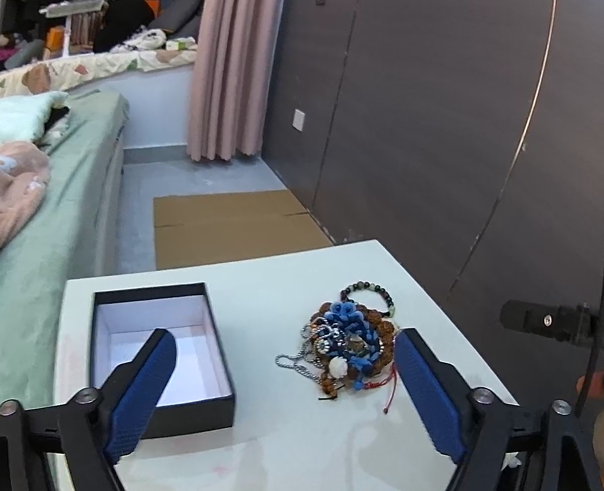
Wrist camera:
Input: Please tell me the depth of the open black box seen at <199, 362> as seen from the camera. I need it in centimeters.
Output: 25 cm
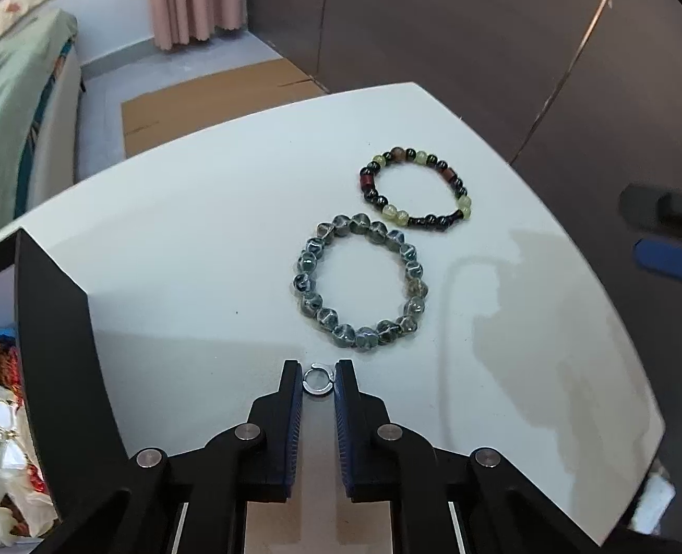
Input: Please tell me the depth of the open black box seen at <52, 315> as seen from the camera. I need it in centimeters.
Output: 8 cm
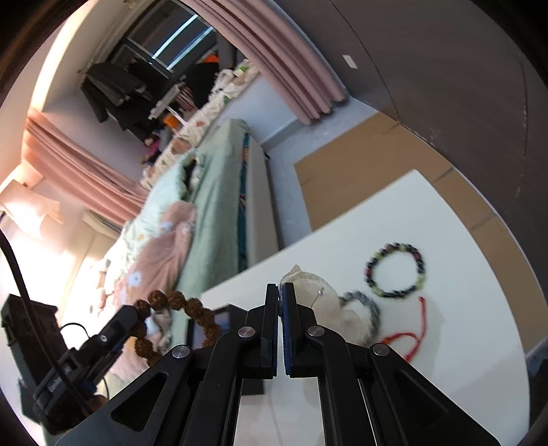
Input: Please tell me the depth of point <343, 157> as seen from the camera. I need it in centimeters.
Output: 103 cm
